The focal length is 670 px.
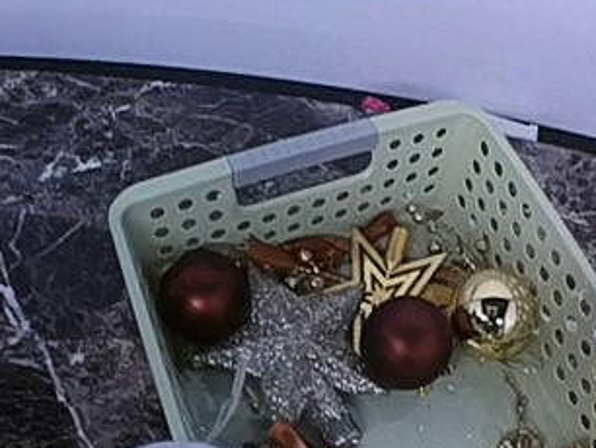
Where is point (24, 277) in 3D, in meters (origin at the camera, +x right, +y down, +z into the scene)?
(-0.166, 0.031, 0.382)

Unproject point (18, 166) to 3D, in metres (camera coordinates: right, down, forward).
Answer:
(-0.192, -0.043, 0.433)

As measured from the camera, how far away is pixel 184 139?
449 mm

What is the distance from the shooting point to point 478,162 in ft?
1.220

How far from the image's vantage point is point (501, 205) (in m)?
0.358

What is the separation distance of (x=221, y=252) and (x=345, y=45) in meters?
0.197

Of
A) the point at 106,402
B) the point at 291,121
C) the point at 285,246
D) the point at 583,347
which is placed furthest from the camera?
the point at 291,121

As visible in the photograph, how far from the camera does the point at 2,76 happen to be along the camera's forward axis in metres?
0.485

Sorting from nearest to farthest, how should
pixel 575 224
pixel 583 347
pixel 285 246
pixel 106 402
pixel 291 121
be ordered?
1. pixel 583 347
2. pixel 106 402
3. pixel 285 246
4. pixel 575 224
5. pixel 291 121

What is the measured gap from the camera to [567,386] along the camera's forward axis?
1.087 feet

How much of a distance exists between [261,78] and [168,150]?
109 mm

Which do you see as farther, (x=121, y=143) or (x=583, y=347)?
(x=121, y=143)

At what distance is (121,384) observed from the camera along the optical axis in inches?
13.63

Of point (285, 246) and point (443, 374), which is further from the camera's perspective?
point (285, 246)

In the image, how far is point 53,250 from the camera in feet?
1.294

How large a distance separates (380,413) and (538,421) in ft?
0.294

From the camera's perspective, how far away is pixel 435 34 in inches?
17.87

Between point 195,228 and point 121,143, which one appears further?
point 121,143

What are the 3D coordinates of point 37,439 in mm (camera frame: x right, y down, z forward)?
(-138, 115, 325)

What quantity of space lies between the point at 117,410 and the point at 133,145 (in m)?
0.189

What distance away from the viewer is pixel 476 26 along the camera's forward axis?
442 millimetres

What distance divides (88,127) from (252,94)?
0.119 meters

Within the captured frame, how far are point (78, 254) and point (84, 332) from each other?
0.054m
